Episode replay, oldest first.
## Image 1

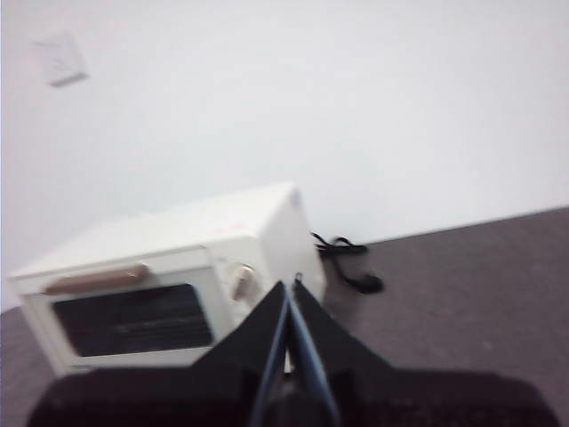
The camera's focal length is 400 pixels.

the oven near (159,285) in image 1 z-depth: 19 inches
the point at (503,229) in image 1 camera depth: 29 inches
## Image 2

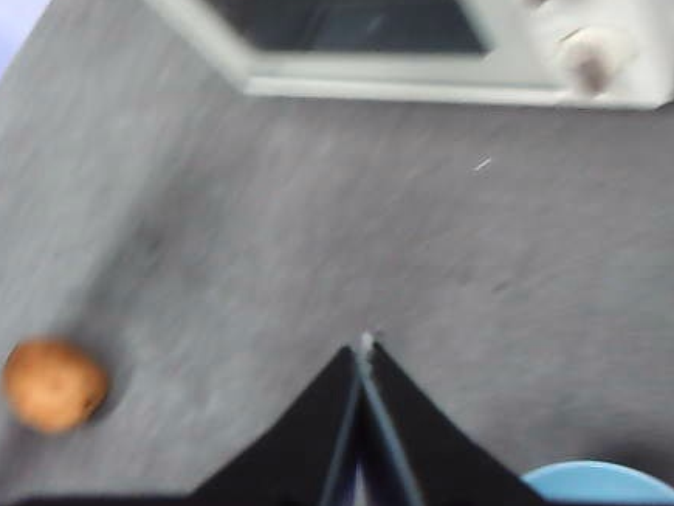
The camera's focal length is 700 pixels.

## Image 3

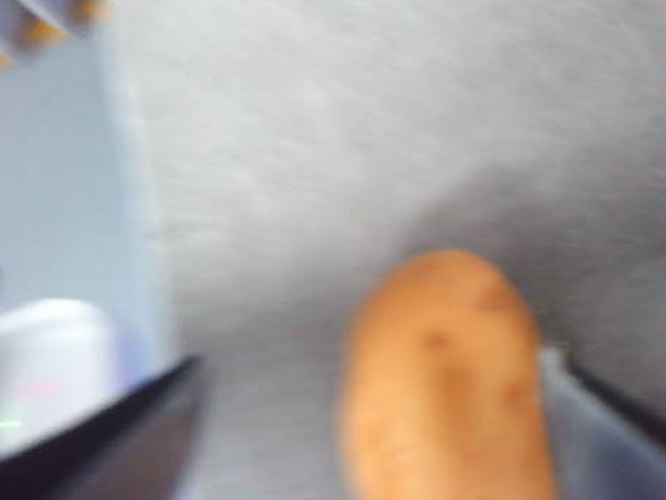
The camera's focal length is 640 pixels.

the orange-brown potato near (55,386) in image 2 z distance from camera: 21 inches
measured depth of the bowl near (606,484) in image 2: 13 inches
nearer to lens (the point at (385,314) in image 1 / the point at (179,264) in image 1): the point at (179,264) in image 1
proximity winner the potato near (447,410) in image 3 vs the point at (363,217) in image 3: the potato near (447,410) in image 3
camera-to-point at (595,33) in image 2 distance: 14 inches
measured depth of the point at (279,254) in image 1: 19 inches
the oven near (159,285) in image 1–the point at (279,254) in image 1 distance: 6 inches
